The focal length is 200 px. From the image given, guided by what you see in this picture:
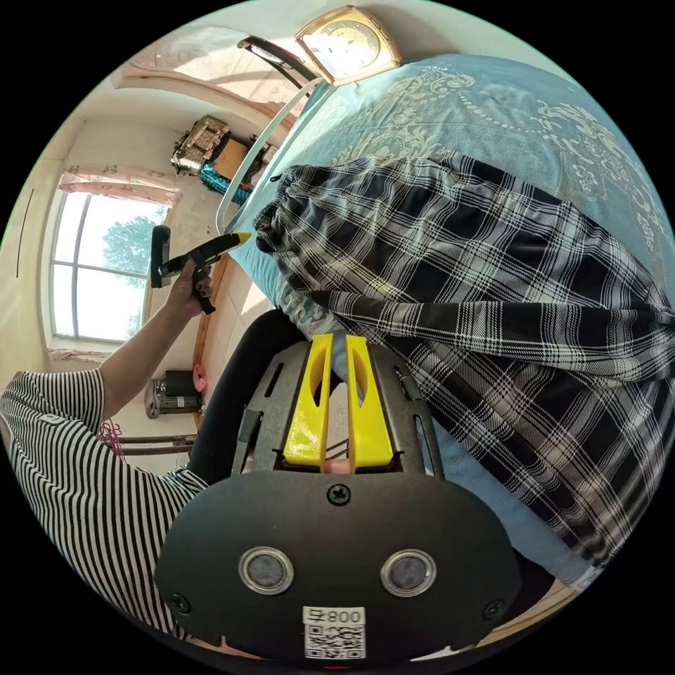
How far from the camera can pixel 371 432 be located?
6.8 cm

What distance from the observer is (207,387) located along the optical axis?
286.9cm

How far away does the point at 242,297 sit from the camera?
205.7 cm

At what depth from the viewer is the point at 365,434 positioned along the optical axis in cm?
6.7

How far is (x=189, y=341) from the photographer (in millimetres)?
2929

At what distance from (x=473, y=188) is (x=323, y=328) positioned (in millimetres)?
257

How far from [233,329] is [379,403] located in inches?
94.91

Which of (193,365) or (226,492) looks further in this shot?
(193,365)

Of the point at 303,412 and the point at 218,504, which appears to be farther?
the point at 303,412

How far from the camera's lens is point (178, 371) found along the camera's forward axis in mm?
3035

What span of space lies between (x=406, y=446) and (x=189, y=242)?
3.377 metres

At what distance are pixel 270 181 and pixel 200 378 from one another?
11.098 ft

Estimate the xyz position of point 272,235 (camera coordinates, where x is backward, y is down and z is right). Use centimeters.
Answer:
(-33.6, -21.2, -12.2)

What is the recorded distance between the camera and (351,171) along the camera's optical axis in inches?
10.61

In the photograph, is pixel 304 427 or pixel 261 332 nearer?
pixel 304 427

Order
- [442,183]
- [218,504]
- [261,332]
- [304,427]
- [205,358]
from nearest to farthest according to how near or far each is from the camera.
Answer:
[218,504] < [304,427] < [442,183] < [261,332] < [205,358]

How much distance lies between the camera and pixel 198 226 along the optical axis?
2.137 m

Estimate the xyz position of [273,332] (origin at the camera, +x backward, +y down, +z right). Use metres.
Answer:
(-0.330, -0.022, -0.106)

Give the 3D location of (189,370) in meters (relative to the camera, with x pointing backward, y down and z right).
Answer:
(-3.217, 0.474, -2.840)

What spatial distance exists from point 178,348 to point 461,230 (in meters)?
3.970

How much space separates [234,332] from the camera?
83.74 inches

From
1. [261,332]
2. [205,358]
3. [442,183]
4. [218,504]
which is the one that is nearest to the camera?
[218,504]
